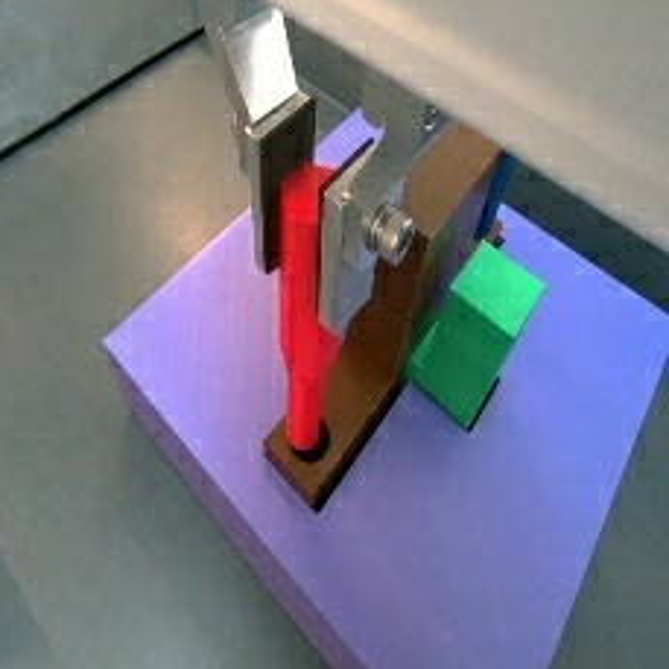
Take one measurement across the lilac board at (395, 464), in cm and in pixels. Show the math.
True size ≈ 23.8 cm
Opposite edges: (261, 574), (616, 284)
Size in pixels = √((616 - 261)² + (574 - 284)²) = 458 px
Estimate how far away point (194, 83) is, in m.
0.44
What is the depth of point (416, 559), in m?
0.19
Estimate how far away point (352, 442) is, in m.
0.21
